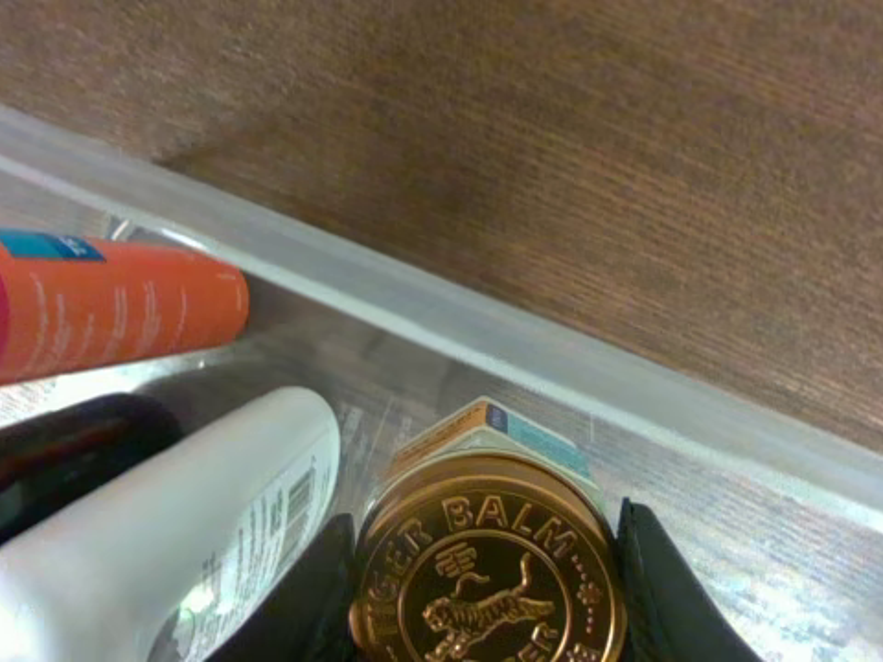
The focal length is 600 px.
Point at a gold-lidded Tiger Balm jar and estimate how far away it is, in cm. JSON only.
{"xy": [486, 548], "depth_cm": 7.4}
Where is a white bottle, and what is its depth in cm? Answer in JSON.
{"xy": [131, 582], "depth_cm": 8.2}
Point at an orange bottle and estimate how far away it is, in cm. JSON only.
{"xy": [4, 306], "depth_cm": 9.1}
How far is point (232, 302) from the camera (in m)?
0.16
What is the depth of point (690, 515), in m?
0.16
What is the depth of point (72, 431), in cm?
14.0
